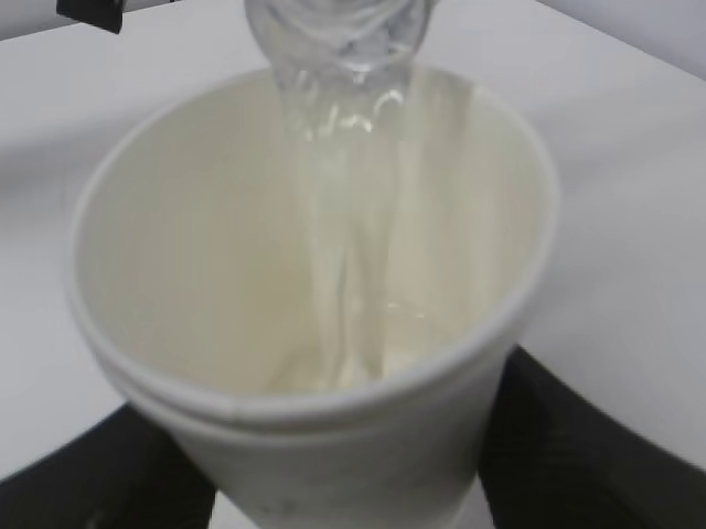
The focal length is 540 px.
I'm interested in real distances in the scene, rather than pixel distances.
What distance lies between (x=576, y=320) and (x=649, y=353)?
30mm

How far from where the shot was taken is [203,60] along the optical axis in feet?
1.548

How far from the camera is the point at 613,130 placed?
34.3cm

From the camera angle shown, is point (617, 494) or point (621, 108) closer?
point (617, 494)

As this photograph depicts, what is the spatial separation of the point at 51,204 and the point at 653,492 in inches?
13.92

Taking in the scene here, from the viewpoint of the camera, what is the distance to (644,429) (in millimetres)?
201

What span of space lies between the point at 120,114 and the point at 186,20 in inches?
7.24

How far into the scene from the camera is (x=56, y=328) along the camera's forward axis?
0.851 feet

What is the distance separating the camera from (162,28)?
53.5cm

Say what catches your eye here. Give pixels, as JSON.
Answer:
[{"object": "cup", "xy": [222, 266]}]

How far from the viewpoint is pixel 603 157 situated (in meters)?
0.324

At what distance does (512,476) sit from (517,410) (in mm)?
13

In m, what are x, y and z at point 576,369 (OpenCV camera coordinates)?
(0.090, 0.051, 0.221)

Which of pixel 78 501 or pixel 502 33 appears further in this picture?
pixel 502 33

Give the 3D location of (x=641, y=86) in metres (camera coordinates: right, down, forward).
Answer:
(0.198, -0.110, 0.379)

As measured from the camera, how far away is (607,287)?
25.1 centimetres

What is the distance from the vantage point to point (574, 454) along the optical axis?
71 mm

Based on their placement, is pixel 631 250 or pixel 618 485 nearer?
pixel 618 485
